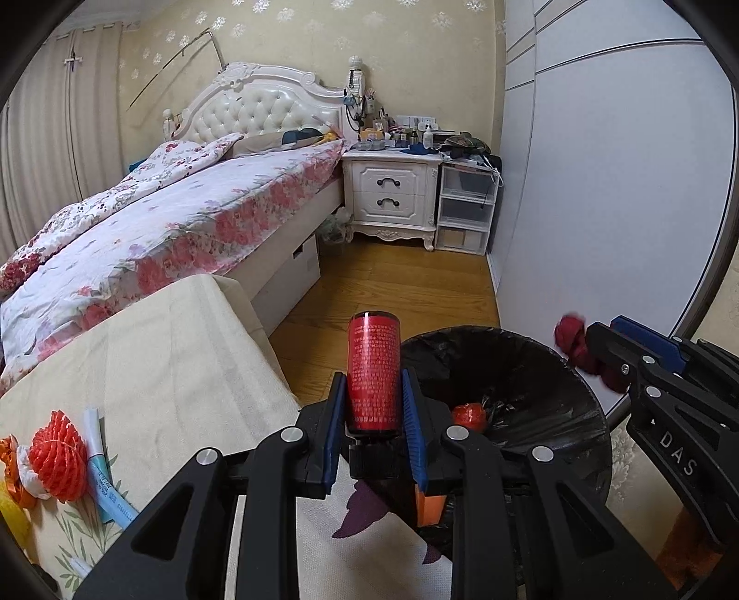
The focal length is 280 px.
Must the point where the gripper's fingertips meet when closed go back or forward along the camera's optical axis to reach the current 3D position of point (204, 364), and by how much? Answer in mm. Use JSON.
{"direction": "forward", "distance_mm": 57}

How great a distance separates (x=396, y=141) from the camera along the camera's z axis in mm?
1481

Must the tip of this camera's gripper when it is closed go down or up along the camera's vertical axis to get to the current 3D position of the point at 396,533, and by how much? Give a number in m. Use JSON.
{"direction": "down", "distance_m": 0.073}

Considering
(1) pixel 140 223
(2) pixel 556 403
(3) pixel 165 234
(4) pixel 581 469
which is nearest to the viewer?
(4) pixel 581 469

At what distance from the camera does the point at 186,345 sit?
0.661ft

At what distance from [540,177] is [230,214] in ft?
3.169

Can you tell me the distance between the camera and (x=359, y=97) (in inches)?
55.44

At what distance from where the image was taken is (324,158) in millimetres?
1210

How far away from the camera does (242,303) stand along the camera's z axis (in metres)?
0.363

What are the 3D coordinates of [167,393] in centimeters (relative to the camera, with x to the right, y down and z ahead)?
(-15.3, 6.2, 16.3)

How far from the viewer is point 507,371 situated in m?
0.316

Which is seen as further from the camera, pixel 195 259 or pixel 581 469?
pixel 195 259

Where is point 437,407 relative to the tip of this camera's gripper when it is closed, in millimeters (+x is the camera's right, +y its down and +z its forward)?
(22, -2, -40)

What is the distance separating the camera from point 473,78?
1.252m

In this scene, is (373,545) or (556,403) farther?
(556,403)

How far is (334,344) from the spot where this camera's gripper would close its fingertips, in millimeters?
953

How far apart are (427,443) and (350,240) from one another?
5.422ft

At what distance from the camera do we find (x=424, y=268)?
4.858ft

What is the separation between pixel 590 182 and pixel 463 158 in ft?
3.361

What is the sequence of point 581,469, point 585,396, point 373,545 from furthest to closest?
point 585,396 → point 581,469 → point 373,545

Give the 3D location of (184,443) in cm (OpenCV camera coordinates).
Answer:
(-12.0, 8.4, 13.6)

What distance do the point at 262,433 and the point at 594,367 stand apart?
7.53 inches

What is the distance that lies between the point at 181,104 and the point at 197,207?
7.259 feet

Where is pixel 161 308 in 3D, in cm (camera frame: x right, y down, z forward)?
(-22.5, -0.3, 24.0)

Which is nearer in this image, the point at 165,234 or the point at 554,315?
the point at 165,234

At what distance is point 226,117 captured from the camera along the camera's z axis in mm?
1572

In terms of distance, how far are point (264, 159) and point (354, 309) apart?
83.7cm
